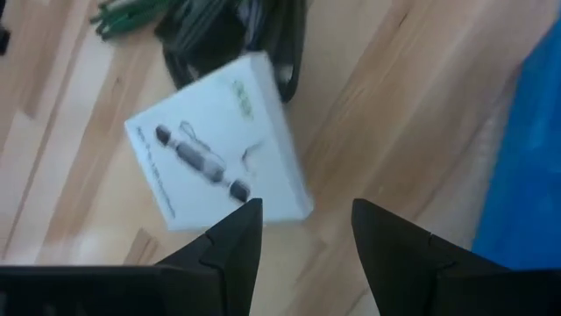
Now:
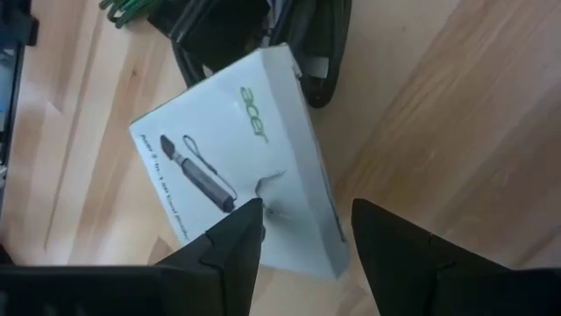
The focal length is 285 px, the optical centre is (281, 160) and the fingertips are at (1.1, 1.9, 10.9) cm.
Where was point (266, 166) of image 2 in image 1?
[253, 139]
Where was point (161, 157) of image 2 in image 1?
[155, 146]
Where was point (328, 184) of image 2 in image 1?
[297, 151]
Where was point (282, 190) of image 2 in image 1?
[266, 155]
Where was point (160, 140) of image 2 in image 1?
[156, 130]
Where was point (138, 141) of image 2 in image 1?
[132, 135]
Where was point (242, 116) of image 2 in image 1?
[233, 102]
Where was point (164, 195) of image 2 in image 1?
[155, 180]
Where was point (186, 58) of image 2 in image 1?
[177, 64]
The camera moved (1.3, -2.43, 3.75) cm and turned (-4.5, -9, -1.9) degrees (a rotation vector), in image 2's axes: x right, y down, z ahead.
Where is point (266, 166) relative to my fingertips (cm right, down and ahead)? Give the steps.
Match in image 1: (253, 139)
Lens distortion: small
Corrected for the turn = (253, 139) rotated by (4.5, 9, 1.9) degrees = (299, 116)
Disparity in y = 116 - 166 = -50 px
Pixels from centre = 116 - 160 = -44 px
Depth = (focal length * move down - pixels from centre * move ahead) / disparity = (285 * (-2.43) - (-44) * 3.75) / (-50) = (-692.55 - (-165)) / (-50) = -527.55 / (-50) = 10.6 cm
Right of the camera = (x - centre x) * depth / focal length = (266 - 281) * 10.6 / 285 = -0.6 cm
Down from the camera = (y - centre y) * depth / focal length = (166 - 160) * 10.6 / 285 = 0.2 cm
Offset = (right, down, depth) - fingertips = (-0.6, 0.2, 10.6) - (1.1, 1.9, 10.9) = (-1.7, -1.7, -0.3) cm
Between the fingers? maybe
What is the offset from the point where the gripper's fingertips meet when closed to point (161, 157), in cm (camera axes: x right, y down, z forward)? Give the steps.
Match in image 1: (155, 146)
Lens distortion: small
Corrected for the turn = (155, 146) rotated by (4.5, 9, 1.9) degrees = (206, 121)
Disparity in x = 206 - 161 = 45 px
Pixels from centre = 206 - 281 = -75 px
Depth = (focal length * move right - pixels from centre * move ahead) / disparity = (285 * 1.3 - (-75) * 3.75) / 45 = (370.5 - (-281.25)) / 45 = 651.75 / 45 = 14.5 cm
Right of the camera = (x - centre x) * depth / focal length = (161 - 281) * 14.5 / 285 = -6.1 cm
Down from the camera = (y - centre y) * depth / focal length = (157 - 160) * 14.5 / 285 = -0.2 cm
Offset = (right, down, depth) - fingertips = (-6.1, -0.2, 14.5) - (1.1, 1.9, 10.9) = (-7.2, -2.1, 3.6) cm
Between the fingers? no
